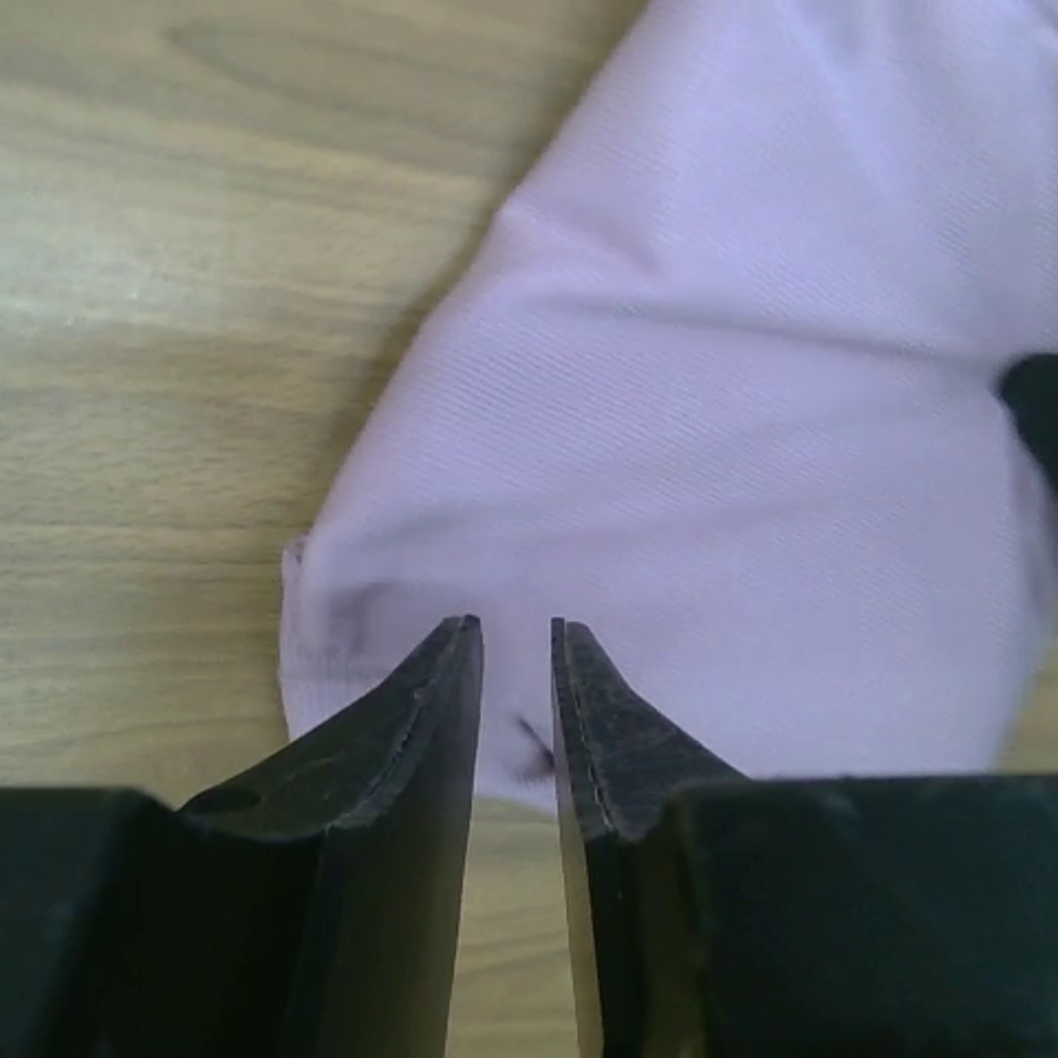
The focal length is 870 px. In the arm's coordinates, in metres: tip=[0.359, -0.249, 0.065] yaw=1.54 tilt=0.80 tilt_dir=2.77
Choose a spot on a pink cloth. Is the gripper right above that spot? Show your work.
Pink cloth: at (697, 424)
Spot straight below the gripper: (459, 588)
Gap right in the image: about 0.054 m
Gap up in the image: about 0.035 m
Image right, in the arm's axes = (cos(yaw), sin(yaw)) = (cos(1.54), sin(1.54)) = (0.031, 1.000)
Image up, in the arm's axes = (-sin(yaw), cos(yaw)) = (-1.000, 0.031)
Move = gap right * image right + gap up * image up = 0.054 * (0.031, 1.000) + 0.035 * (-1.000, 0.031) = (-0.033, 0.055) m
Target = tip + move = (0.359, -0.249) + (-0.033, 0.055) = (0.326, -0.194) m
Distance to move = sqrt((-0.033)^2 + 0.055^2) = 0.064 m
Lined up (within 0.02 m)? 0.064 >= 0.02, so no
